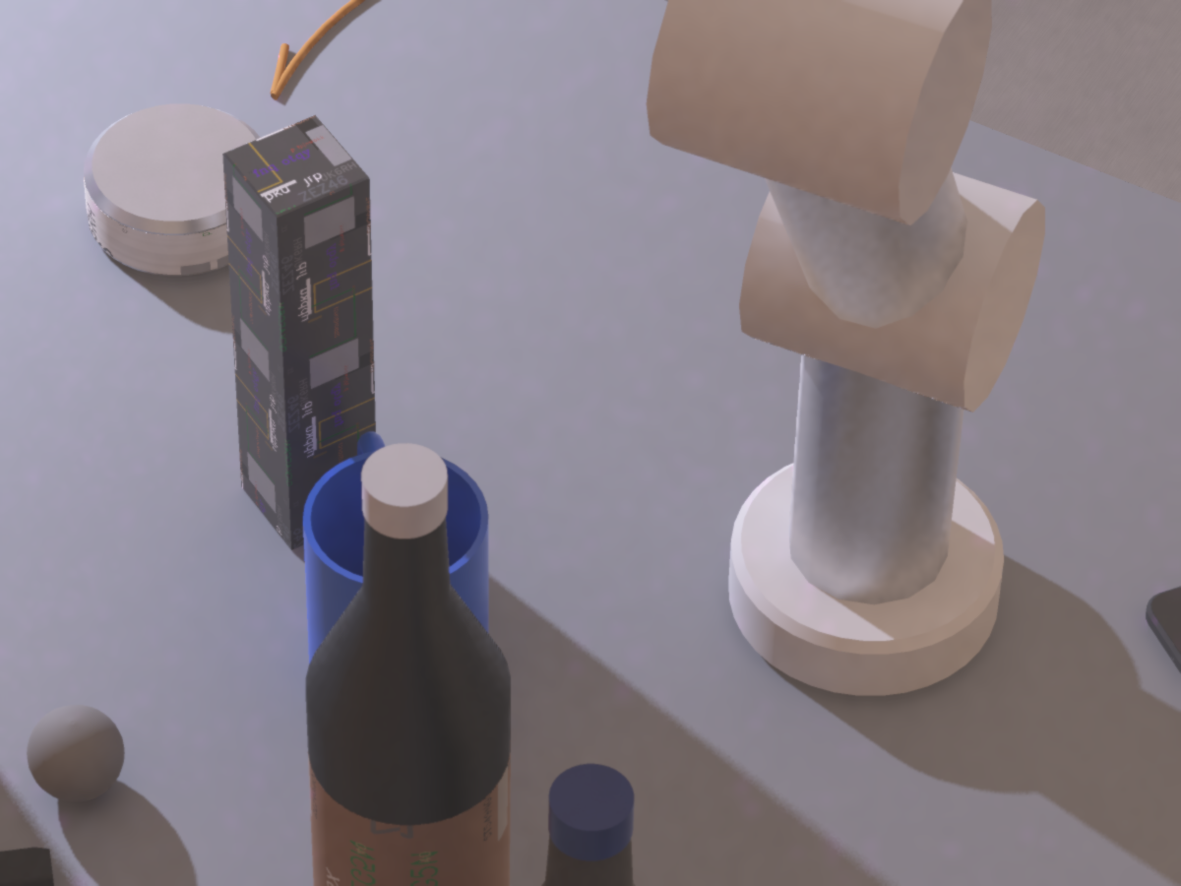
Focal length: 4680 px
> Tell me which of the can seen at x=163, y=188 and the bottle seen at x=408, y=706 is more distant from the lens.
The can.
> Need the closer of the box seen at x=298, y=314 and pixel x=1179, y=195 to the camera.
The box seen at x=298, y=314.
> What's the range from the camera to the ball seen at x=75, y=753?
About 190 cm.
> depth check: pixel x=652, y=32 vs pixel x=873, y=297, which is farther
Pixel x=652, y=32.
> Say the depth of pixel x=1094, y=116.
About 320 cm.
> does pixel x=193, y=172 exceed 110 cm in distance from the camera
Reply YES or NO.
YES.
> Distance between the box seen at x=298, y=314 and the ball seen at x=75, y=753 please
About 20 cm.
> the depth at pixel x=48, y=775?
About 190 cm.
